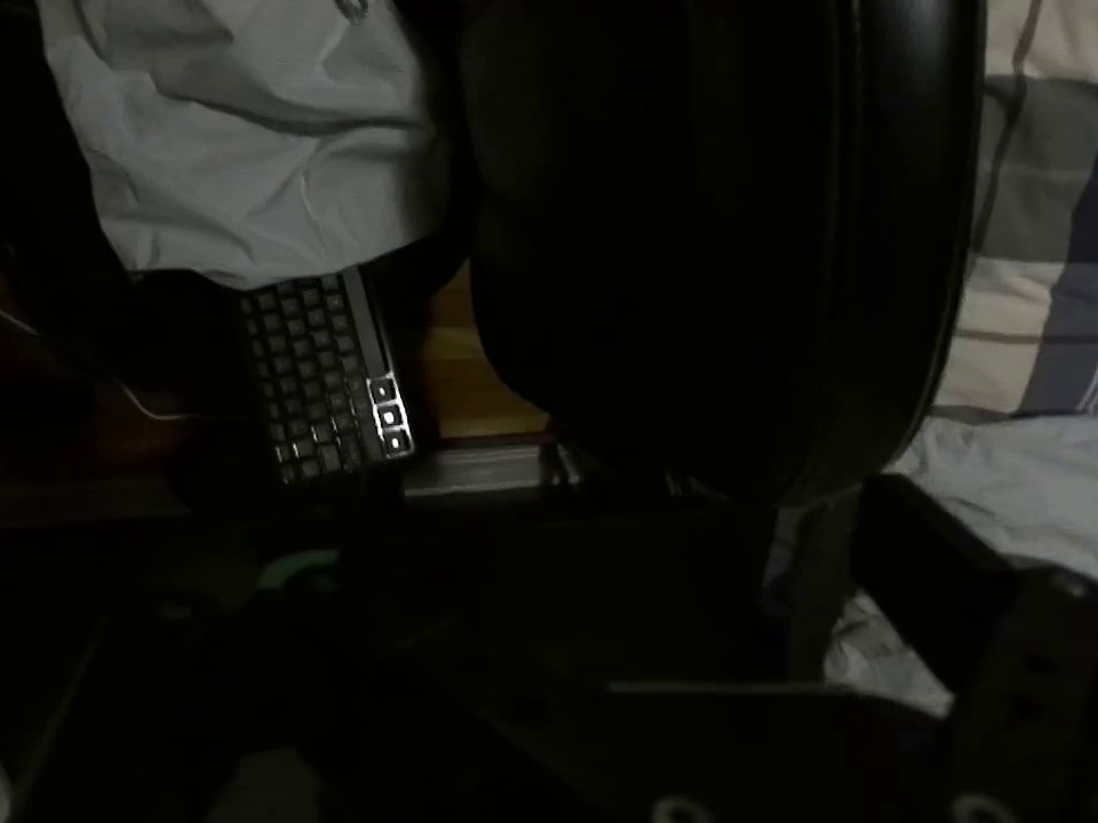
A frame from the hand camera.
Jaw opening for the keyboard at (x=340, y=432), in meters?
Just about 0.117 m.
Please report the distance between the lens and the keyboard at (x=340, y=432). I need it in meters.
The depth is 0.738 m.
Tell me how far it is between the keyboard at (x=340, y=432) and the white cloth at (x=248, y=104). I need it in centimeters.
roughly 28.6 cm
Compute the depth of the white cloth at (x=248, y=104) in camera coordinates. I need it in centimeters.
I'd say 70.0 cm.
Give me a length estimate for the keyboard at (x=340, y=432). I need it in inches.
6.9 in end to end.
